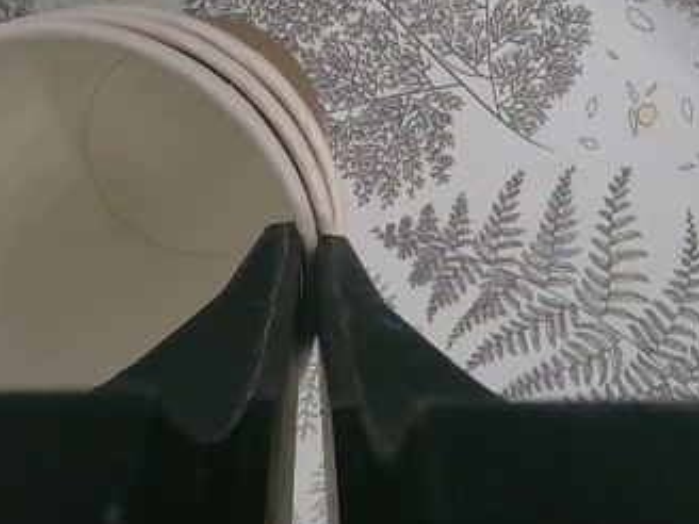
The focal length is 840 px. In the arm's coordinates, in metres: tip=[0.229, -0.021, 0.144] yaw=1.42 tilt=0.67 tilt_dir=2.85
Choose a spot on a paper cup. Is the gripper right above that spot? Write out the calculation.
Paper cup: at (60, 186)
Spot straight below the gripper: (308, 253)
Offset right in the image ≈ -0.053 m
Offset up in the image ≈ 0.001 m
Image right, in the arm's axes = (cos(yaw), sin(yaw)) = (cos(1.42), sin(1.42)) = (0.150, 0.989)
Image up, in the arm's axes = (-sin(yaw), cos(yaw)) = (-0.989, 0.150)
Move = offset right × image right + offset up × image up = -0.053 × (0.150, 0.989) + 0.001 × (-0.989, 0.150) = (-0.009, -0.052) m
New position = tip + move = (0.229, -0.021) + (-0.009, -0.052) = (0.220, -0.073) m
Length of the move = √((-0.009)² + (-0.052)²) = 0.053 m
Lined up (within 0.02 m)? 0.053 ≥ 0.02, so no
